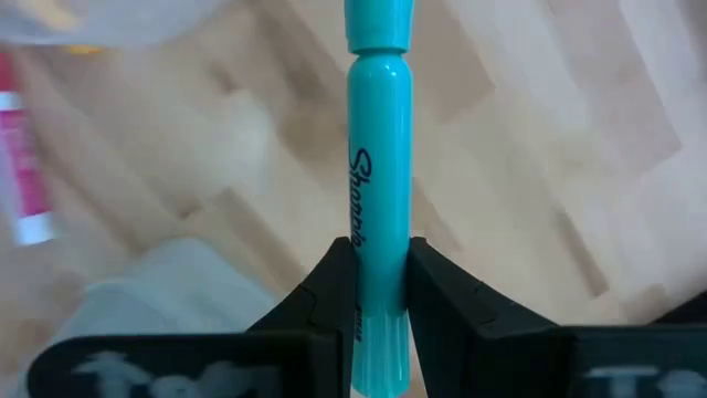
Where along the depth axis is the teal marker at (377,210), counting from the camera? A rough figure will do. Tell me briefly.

9 centimeters.

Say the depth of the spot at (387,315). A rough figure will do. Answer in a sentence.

Its depth is about 9 centimeters.

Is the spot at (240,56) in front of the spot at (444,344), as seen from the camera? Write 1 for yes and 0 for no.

0

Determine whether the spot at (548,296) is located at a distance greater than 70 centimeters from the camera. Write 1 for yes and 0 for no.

0

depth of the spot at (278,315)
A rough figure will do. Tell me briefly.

Depth: 6 centimeters.

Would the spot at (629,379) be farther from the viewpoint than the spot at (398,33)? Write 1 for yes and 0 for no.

0

